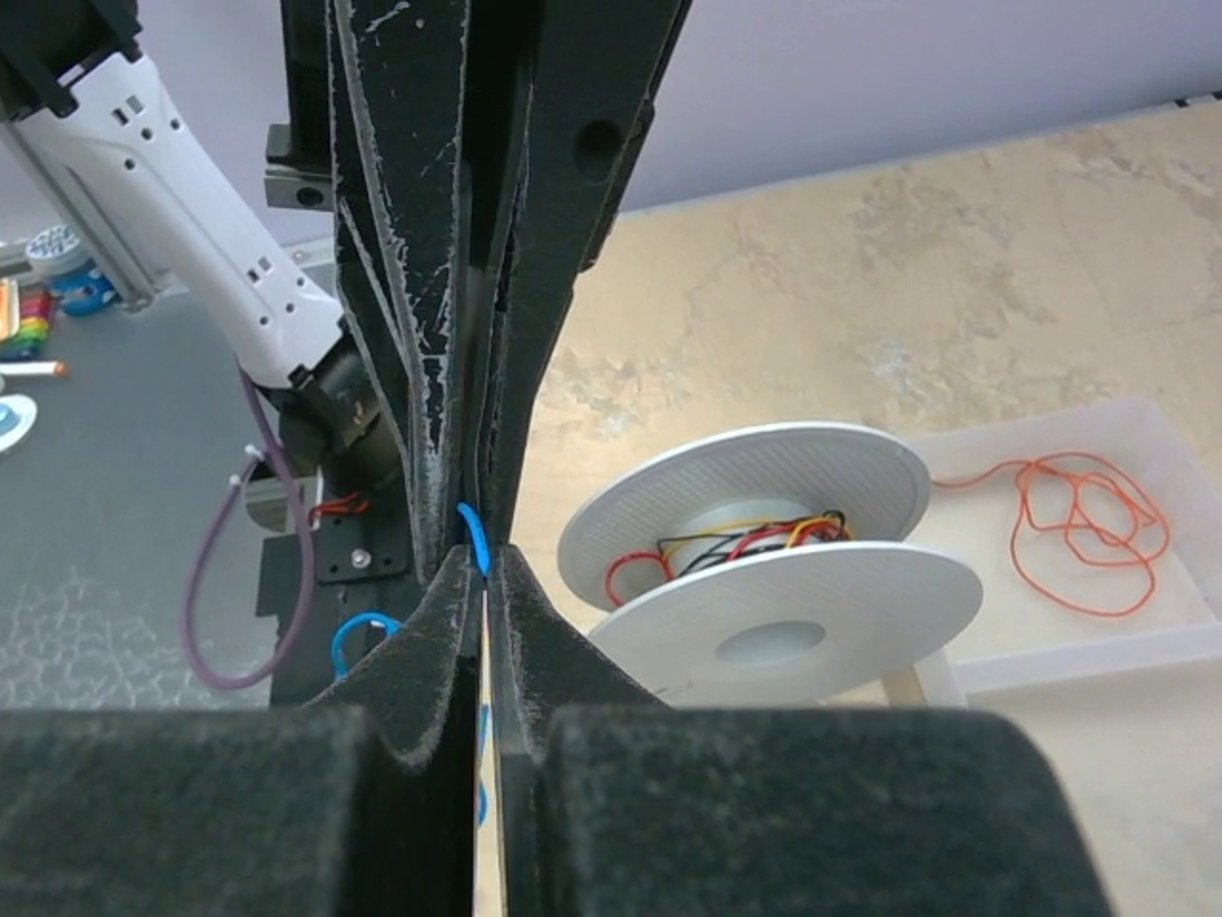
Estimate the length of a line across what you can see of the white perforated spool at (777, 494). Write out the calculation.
Real size ≈ 18.1 cm
Edge pixels: (560, 547), (920, 460)
Size in the image = √((920 - 560)² + (547 - 460)²) = 370 px
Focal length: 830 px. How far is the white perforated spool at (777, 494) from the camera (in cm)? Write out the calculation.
Distance = focal length × real size / size in the image = 830 × 18.1 / 370 = 40.6 cm
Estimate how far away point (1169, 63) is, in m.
0.719
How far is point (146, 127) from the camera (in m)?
0.429
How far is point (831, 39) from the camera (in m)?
0.688
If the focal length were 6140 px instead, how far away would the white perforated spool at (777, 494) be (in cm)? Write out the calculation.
Distance = focal length × real size / size in the image = 6140 × 18.1 / 370 = 300.4 cm
